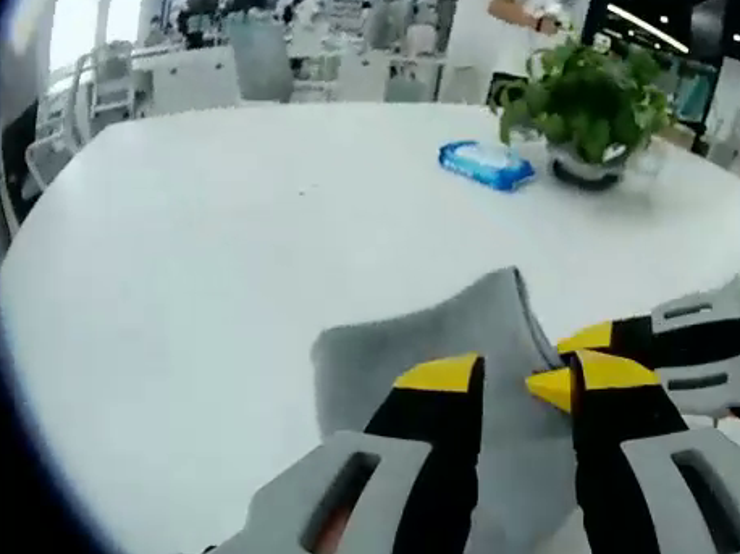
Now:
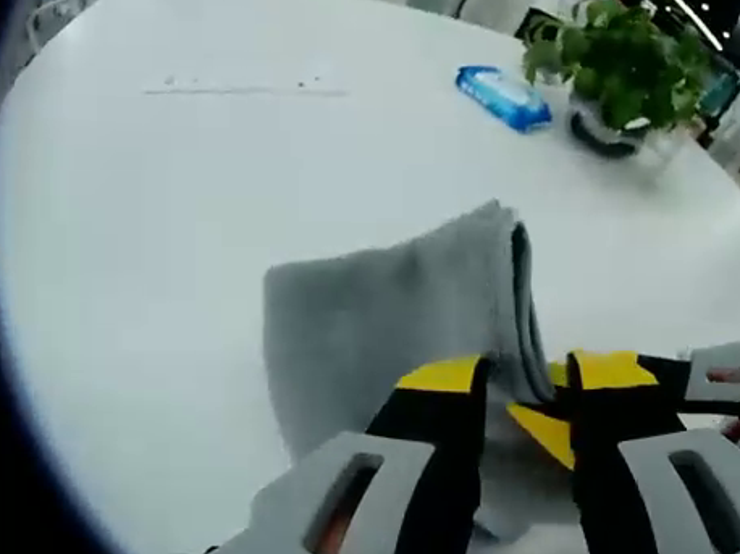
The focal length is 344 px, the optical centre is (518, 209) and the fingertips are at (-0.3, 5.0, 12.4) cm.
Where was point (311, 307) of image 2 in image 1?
[357, 361]
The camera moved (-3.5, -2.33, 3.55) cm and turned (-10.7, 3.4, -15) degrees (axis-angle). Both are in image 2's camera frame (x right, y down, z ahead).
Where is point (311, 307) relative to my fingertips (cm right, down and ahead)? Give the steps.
Same point in image 1: (357, 361)
Lens distortion: too large to triangulate
Depth ≈ 17.2 cm
Right of the camera ≈ -12.4 cm
Down from the camera ≈ 5.9 cm
Offset = (right, down, depth) - fingertips = (-12.4, 5.9, 17.2) - (-0.3, 5.0, 12.4) = (-12.1, 0.9, 4.8) cm
Between the fingers? no
